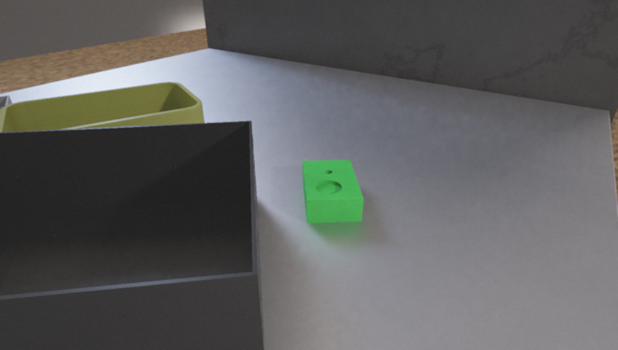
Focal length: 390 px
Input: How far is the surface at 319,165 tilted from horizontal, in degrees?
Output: 0
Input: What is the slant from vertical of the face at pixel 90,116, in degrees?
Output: 0
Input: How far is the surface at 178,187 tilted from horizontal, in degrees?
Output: 90
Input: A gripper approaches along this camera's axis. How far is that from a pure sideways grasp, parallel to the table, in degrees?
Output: 29
